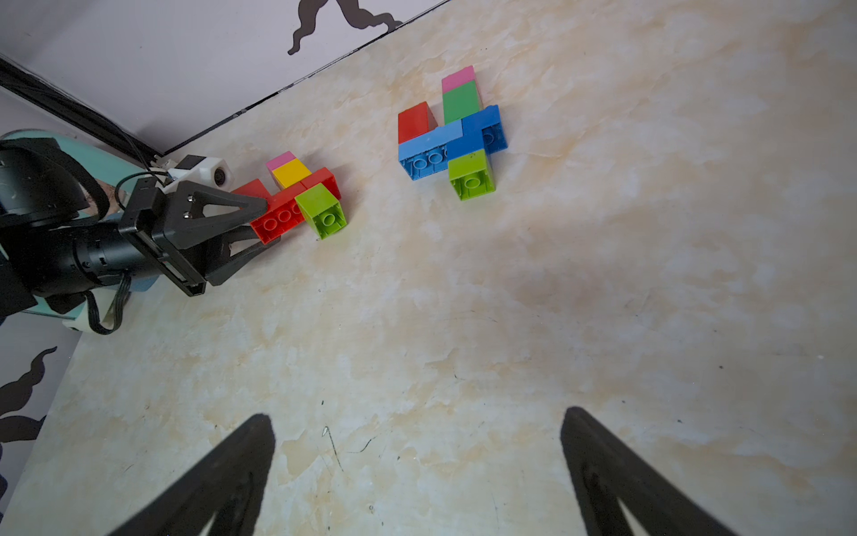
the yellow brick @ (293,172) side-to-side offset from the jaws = 14.4 cm to the left
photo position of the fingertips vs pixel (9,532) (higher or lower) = Higher
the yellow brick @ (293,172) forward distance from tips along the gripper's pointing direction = 28.1 cm
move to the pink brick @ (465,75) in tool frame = 4.3 cm to the right, 10.5 cm up, 26.6 cm forward
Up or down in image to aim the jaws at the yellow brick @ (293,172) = Up
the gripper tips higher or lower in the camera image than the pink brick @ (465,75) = Lower
